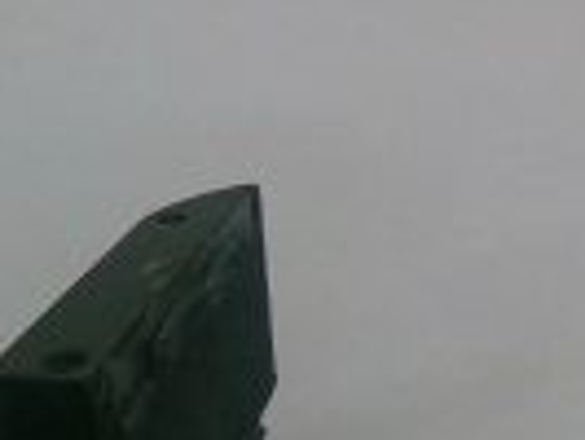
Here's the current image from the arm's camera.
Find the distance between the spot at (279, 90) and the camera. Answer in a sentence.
It's roughly 21.3 cm from the lens.
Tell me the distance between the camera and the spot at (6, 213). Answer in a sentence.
The spot at (6, 213) sits about 18.3 cm away.
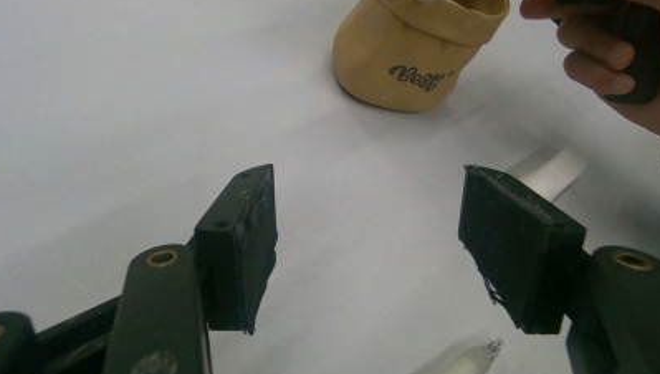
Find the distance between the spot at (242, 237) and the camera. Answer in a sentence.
It's roughly 7.4 cm from the lens.
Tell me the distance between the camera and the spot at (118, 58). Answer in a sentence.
The spot at (118, 58) sits about 18.9 cm away.
